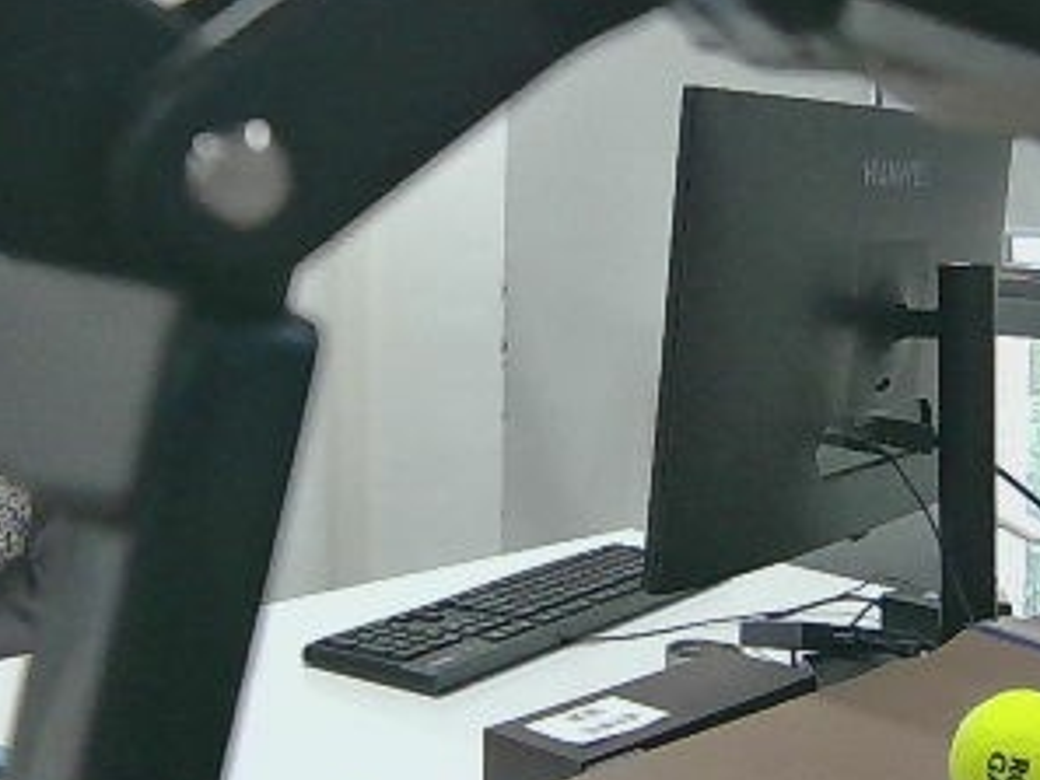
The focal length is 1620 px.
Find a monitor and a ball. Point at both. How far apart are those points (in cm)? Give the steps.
Monitor: pixel (835, 239), depth ≈ 113.4 cm
Ball: pixel (1020, 750), depth ≈ 69.6 cm
Offset in the image plane ≈ 22.7 cm
Depth offset = 113.4 − 69.6 = 43.8 cm
Total distance = √(offset in the image plane² + depth offset²) = √(22.7² + 43.8²) = 49.3 cm
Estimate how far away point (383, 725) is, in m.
1.150
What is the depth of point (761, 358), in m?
1.072
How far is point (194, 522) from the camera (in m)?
0.088
